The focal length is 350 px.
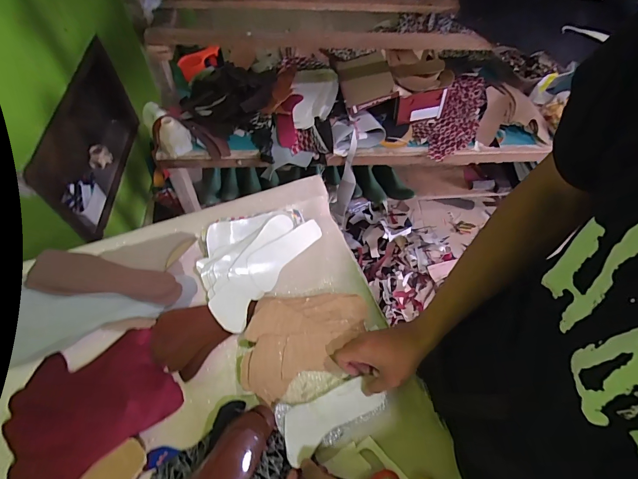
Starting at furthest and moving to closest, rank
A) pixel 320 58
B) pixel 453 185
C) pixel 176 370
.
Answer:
pixel 453 185, pixel 320 58, pixel 176 370

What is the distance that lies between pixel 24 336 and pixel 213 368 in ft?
0.973

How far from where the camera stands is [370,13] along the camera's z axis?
938mm

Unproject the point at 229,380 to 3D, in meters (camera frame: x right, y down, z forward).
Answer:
(-0.144, 0.226, 0.563)

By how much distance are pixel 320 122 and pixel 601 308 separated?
79.7 centimetres

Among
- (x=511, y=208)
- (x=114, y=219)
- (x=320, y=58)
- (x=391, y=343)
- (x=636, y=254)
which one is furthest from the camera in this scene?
(x=114, y=219)

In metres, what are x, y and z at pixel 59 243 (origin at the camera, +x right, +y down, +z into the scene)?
(-0.743, 0.012, 1.005)

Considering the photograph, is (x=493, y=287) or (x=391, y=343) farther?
(x=391, y=343)

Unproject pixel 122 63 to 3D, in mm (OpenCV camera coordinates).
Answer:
(-707, -631, 1260)

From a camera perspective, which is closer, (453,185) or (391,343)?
(391,343)

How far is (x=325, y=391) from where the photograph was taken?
1.825 ft

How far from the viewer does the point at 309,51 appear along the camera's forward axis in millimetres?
1013

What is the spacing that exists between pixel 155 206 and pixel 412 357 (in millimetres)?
1407

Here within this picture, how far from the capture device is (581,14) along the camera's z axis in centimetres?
94.2

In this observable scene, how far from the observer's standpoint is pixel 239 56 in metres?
1.033

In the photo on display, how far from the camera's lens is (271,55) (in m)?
1.065

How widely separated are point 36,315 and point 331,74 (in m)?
0.893

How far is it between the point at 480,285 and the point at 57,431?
59.2 cm

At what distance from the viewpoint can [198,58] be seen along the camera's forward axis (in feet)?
3.410

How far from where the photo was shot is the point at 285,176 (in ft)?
4.232

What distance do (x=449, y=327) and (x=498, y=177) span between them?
1163 mm

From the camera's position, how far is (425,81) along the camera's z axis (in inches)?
39.39

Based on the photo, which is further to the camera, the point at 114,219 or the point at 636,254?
the point at 114,219
